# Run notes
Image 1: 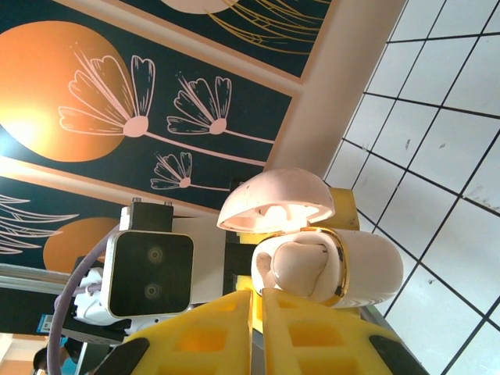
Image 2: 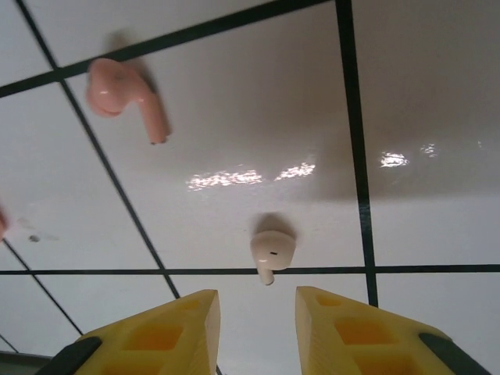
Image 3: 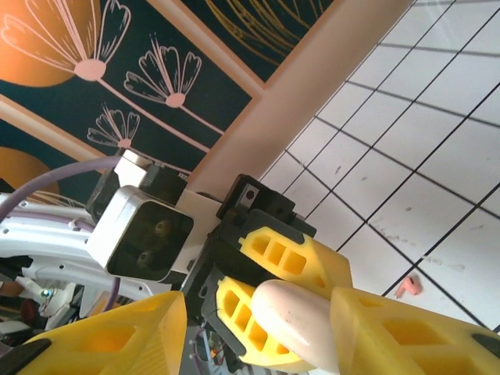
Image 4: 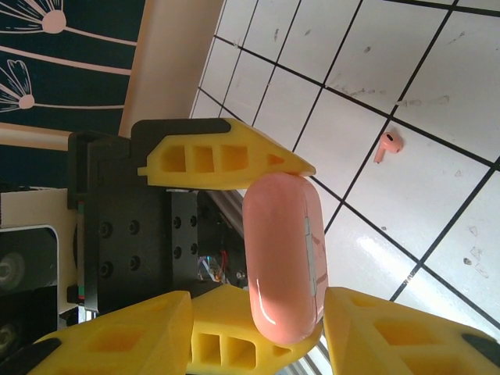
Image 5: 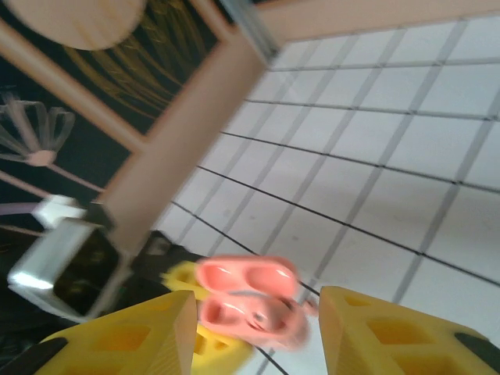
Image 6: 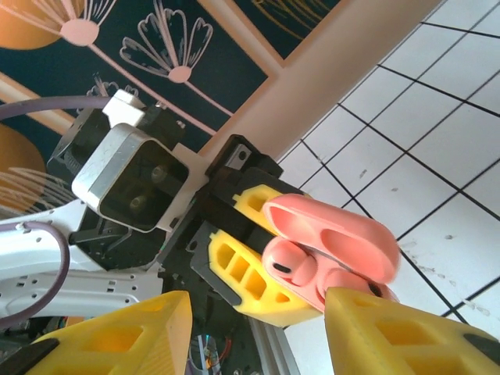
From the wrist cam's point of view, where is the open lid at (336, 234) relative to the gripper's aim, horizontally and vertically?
3.0 cm to the right / 0.6 cm up
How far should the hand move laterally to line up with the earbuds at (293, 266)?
1.5 cm to the right
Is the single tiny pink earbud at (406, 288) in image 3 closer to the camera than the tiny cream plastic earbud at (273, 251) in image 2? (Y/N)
N
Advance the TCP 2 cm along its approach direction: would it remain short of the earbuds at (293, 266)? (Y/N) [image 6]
Y
